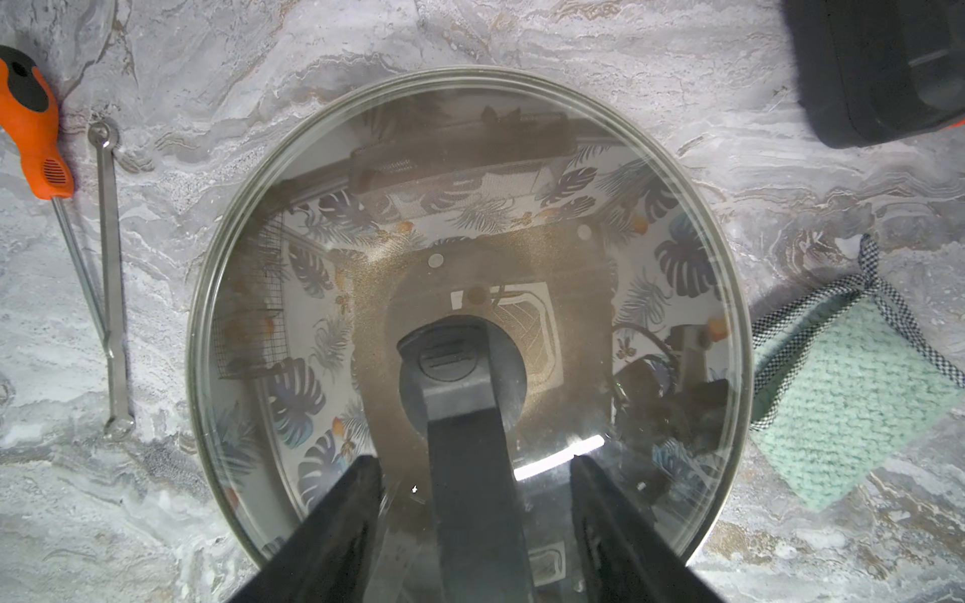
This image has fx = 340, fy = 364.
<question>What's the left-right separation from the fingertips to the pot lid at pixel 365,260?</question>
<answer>left: 87 millimeters</answer>
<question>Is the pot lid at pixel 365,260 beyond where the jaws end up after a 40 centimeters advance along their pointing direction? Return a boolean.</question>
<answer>false</answer>
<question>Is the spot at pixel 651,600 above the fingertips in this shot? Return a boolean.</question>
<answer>false</answer>
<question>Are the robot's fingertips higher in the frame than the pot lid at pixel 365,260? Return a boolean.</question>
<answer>false</answer>
